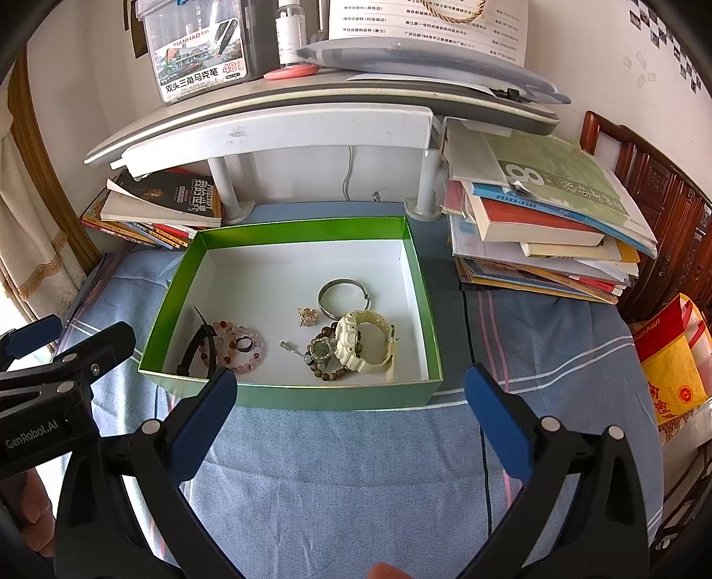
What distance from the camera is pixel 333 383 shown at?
0.261 metres

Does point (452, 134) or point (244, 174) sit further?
point (244, 174)

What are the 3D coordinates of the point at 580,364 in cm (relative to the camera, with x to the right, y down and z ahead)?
(26.5, 8.7, 22.7)

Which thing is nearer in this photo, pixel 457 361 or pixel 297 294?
pixel 457 361

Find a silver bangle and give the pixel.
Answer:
[341,296]

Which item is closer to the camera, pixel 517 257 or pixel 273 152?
pixel 517 257

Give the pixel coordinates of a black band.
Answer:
(196, 348)

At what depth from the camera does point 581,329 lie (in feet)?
0.863

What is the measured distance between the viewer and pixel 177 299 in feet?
0.886

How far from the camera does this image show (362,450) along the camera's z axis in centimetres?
21.9

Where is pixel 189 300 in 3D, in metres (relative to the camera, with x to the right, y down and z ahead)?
(-0.200, 0.013, 0.295)

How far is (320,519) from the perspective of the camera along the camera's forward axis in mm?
175

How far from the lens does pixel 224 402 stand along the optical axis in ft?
0.292

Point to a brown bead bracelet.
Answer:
(332, 374)

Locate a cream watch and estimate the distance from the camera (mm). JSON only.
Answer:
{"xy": [365, 345], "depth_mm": 284}

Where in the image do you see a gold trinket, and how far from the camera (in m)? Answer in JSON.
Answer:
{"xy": [308, 316], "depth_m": 0.303}

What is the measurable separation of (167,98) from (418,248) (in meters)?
0.405

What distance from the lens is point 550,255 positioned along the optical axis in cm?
23.6

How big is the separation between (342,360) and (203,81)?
34.6 cm

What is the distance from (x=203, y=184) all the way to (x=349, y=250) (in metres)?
0.319

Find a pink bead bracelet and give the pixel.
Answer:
[234,343]

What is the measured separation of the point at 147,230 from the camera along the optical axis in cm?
37.0

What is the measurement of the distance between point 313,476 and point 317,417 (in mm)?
59
